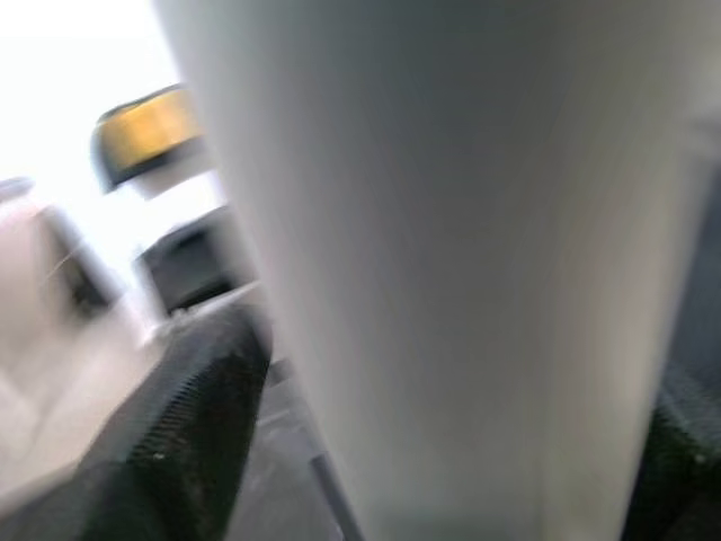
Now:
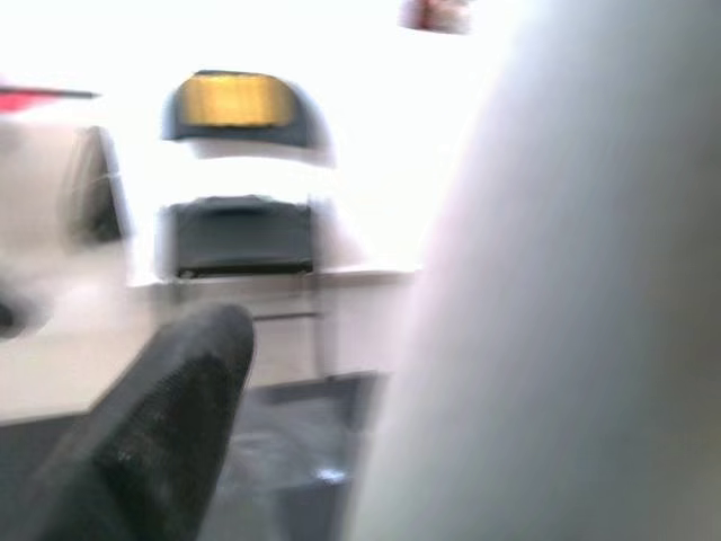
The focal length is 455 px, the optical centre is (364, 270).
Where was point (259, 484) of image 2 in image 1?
[291, 459]
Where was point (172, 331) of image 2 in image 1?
on the gripper
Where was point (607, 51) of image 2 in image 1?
out of view
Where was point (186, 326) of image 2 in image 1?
on the gripper
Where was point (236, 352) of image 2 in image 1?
on the gripper
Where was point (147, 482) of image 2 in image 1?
on the gripper
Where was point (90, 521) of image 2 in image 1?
on the gripper
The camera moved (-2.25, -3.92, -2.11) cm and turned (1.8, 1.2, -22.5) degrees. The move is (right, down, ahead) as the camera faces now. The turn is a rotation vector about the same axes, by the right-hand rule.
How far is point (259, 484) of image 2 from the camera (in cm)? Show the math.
In image 1: (291, 459)
Lens distortion: small
Without the rotation = (291, 459) rotated by (-1.8, -1.2, 22.5) degrees = (210, 431)
Shift in y = 431 − 484 = -53 px
Pixels from centre = 431 − 270 = 161 px
Depth = (focal length × move down − pixels from centre × move ahead) / shift = (455 × (-3.92) − 161 × (-2.11)) / (-53) = (-1783.6 − (-339.71)) / (-53) = -1443.89 / (-53) = 27.2 cm
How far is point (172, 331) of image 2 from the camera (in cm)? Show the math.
In image 1: it moves with the camera, so can't triangulate
Estimated depth ≈ 8.7 cm
